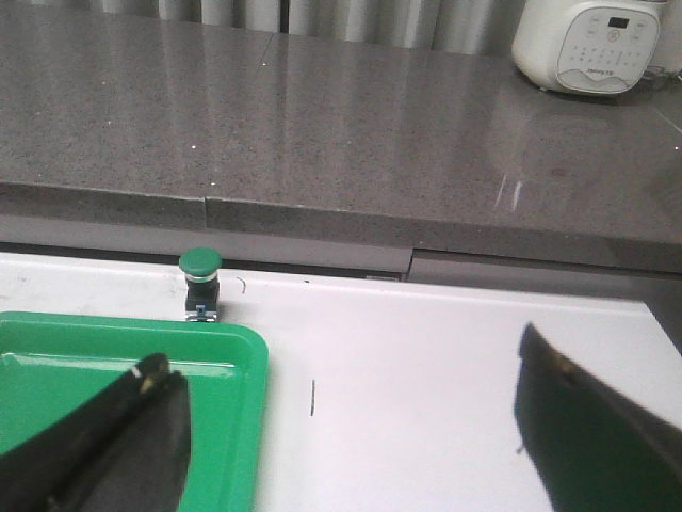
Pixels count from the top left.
Tell me the sideways offset of the green button relative to the end effector. (Unit: millimeters) Use signs: + is right. -> -133
How far ahead, along the approach direction, is the green button from the gripper fingers? (Unit: millimeters) -> 349
